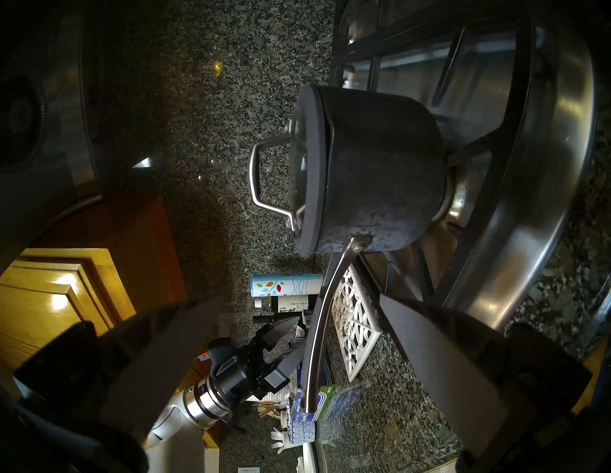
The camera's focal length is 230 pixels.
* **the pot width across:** 0.16 m.
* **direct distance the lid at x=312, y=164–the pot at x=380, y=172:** 0.04 m.
